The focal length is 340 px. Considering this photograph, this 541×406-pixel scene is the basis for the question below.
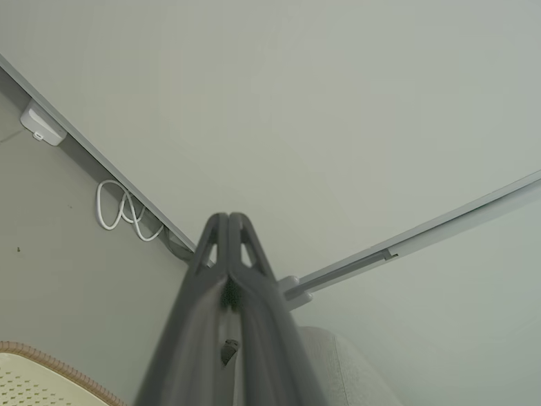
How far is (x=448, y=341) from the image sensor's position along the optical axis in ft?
3.742

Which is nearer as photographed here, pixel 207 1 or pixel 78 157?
pixel 207 1

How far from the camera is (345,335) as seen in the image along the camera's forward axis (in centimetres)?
113.1

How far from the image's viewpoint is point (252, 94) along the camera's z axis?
0.679 meters

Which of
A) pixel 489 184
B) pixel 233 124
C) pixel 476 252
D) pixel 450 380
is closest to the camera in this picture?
pixel 233 124

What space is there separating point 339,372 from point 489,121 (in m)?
0.596

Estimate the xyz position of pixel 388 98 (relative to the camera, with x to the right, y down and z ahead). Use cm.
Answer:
(23.7, -21.1, 69.8)

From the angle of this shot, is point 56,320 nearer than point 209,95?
Yes

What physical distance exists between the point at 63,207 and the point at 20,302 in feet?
0.739

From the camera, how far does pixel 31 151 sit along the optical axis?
662 mm

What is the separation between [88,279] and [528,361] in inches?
56.10

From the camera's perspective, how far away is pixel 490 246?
0.917 meters

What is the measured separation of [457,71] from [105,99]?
70.6 centimetres

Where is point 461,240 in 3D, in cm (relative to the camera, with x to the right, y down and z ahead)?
(49.0, 9.7, 90.7)

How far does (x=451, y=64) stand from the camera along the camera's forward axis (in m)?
0.666

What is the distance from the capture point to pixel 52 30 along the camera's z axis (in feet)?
1.940

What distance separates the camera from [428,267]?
3.146ft

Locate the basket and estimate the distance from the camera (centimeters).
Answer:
(3, 403), 38.8 centimeters
